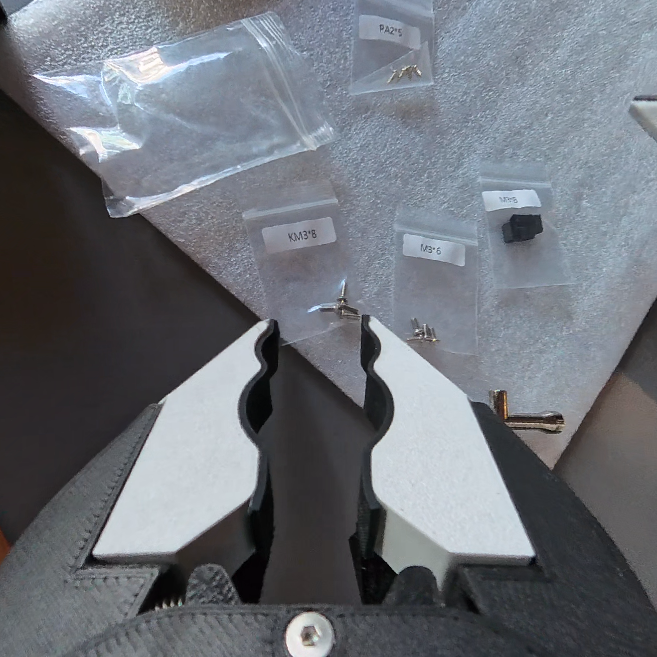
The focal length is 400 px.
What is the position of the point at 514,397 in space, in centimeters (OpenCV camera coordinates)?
(8.6, 3.3, 18.5)

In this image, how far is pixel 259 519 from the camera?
7.1 cm

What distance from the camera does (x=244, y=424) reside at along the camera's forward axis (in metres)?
0.087

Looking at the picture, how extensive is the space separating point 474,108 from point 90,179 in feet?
0.567

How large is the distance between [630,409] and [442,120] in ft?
0.564

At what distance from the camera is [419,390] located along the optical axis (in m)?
0.097

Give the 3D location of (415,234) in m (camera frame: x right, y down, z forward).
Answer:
(0.038, -0.040, 0.183)

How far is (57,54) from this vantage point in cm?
15.3

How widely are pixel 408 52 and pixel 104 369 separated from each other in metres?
0.188

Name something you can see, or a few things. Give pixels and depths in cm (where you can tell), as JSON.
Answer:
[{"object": "white foam sheet", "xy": [543, 61], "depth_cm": 21.9}, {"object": "large empty clear bag", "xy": [196, 107]}]

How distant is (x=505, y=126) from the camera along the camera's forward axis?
0.206m

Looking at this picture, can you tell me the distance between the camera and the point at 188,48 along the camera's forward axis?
162mm

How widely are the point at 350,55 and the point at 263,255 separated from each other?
0.329ft

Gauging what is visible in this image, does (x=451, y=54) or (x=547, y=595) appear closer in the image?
(x=547, y=595)

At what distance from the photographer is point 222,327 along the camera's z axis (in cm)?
15.7

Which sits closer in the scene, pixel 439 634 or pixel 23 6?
pixel 439 634

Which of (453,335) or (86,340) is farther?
(453,335)

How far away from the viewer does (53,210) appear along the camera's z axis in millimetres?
147
